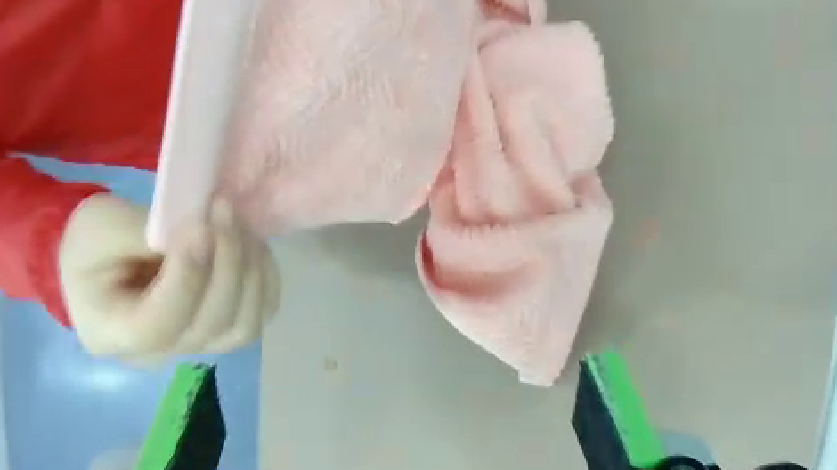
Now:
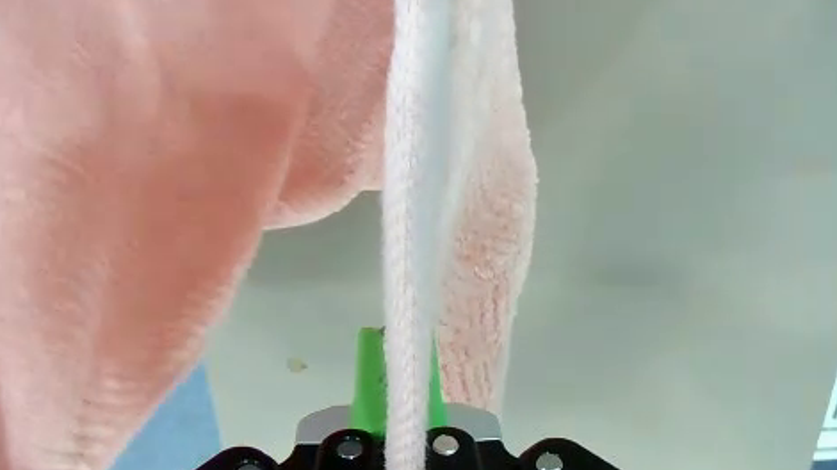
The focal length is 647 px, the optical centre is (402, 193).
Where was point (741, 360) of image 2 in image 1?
[713, 404]
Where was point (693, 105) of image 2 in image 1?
[667, 152]
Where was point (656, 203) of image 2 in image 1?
[633, 239]
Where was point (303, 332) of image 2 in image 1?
[340, 333]
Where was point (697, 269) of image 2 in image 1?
[669, 305]
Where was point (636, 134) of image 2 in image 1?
[617, 176]
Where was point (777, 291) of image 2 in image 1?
[749, 334]
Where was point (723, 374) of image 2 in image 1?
[696, 417]
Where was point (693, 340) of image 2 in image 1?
[666, 377]
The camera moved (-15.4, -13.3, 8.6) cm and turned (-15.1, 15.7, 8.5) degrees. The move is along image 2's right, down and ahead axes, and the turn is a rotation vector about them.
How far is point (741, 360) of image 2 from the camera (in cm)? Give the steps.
Same point in image 1: (713, 404)
Lens distortion: too large to triangulate
Depth ≈ 48.4 cm
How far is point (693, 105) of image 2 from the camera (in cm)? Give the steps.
Same point in image 1: (667, 152)
Lens distortion: too large to triangulate
Depth ≈ 44.8 cm
